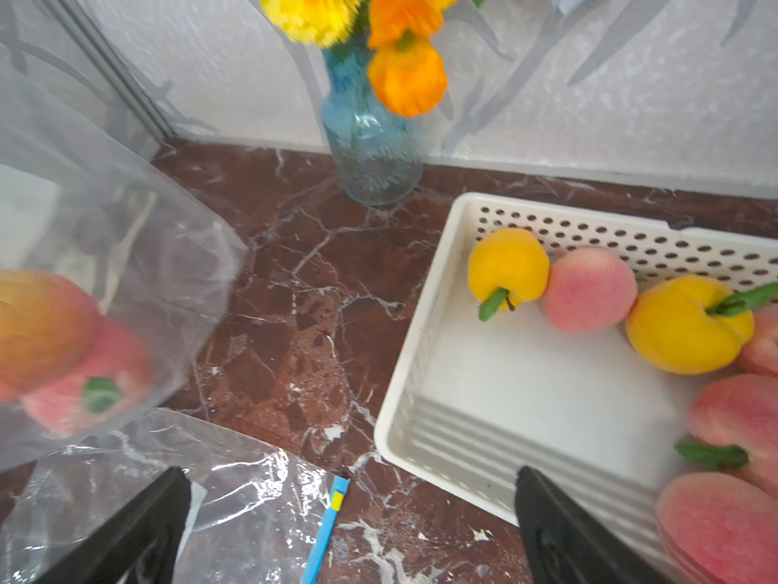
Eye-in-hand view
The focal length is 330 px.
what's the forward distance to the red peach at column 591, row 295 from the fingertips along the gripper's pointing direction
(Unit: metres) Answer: 0.201 metres
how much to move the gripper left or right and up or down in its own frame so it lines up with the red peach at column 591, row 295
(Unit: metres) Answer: right: 0.215 metres; down: 0.043 metres
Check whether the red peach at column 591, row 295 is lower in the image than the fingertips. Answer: no
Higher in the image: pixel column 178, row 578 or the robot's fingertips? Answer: the robot's fingertips
